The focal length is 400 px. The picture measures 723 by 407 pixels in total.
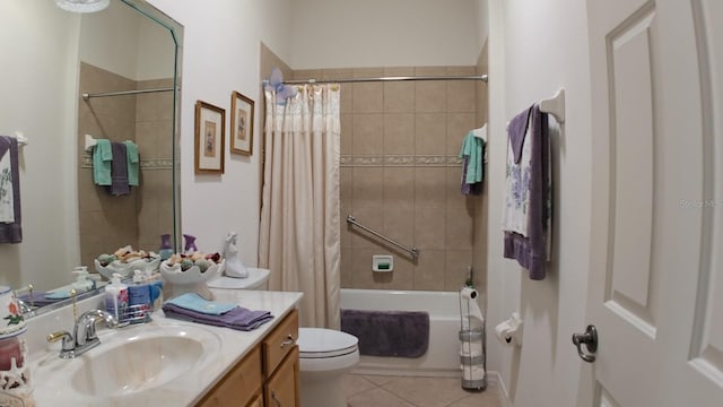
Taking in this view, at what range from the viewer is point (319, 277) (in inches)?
107

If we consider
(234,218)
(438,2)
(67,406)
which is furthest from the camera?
(438,2)

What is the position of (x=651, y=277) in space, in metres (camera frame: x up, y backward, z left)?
(-0.15, -0.80, -0.58)

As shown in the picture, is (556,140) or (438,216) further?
(438,216)

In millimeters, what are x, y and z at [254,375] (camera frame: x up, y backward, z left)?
(-530, -1230, 329)

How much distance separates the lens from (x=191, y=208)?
1.92 meters

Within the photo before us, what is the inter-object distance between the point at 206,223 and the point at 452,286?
7.23ft

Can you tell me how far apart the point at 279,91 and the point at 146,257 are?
5.14 feet

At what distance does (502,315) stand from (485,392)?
0.52m

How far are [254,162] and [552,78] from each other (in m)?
1.85

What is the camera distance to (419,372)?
2846 mm

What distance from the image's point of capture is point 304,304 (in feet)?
8.99

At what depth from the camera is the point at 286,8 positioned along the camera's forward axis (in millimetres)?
3311

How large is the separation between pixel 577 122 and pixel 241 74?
188 cm

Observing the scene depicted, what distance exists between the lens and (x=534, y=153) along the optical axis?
1.54 m

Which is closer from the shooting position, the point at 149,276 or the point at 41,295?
the point at 41,295

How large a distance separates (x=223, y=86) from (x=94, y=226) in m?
1.12

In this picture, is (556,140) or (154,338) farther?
(556,140)

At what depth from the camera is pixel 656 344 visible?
75 centimetres

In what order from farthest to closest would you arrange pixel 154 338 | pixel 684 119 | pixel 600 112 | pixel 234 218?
pixel 234 218 → pixel 154 338 → pixel 600 112 → pixel 684 119

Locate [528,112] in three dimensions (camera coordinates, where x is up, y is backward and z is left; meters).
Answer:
(0.37, -1.62, -0.68)

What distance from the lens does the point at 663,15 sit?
71cm

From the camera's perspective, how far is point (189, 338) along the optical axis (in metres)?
1.21
